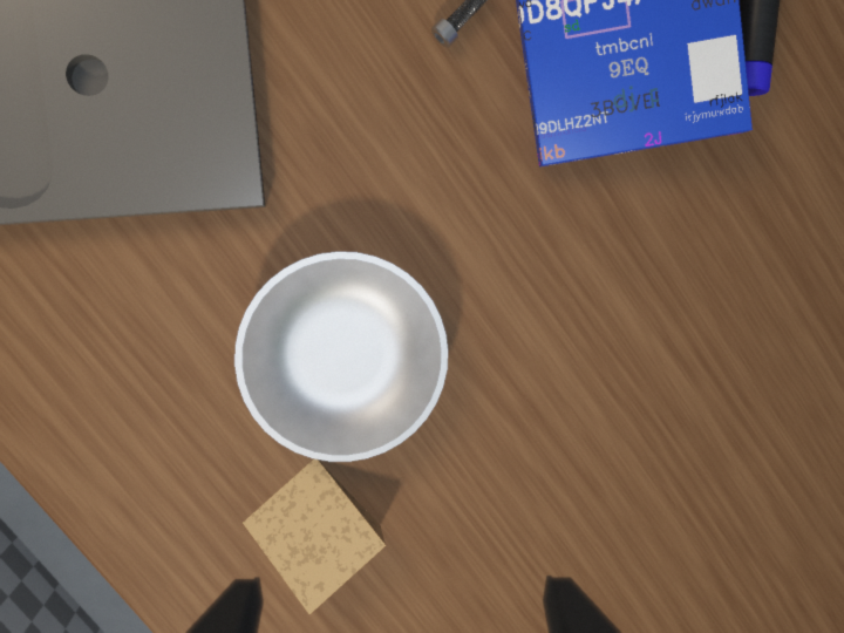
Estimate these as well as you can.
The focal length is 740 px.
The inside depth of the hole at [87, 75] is 1 cm.
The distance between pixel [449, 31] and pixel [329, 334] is 16 cm.
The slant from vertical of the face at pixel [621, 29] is 78°.
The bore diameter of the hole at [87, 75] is 2 cm.
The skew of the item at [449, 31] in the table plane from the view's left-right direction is 46°.
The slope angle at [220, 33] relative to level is 0°.
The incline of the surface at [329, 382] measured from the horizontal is 0°.
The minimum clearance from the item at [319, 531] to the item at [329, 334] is 2 cm.
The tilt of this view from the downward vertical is 11°.
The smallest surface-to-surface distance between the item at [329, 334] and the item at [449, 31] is 11 cm.
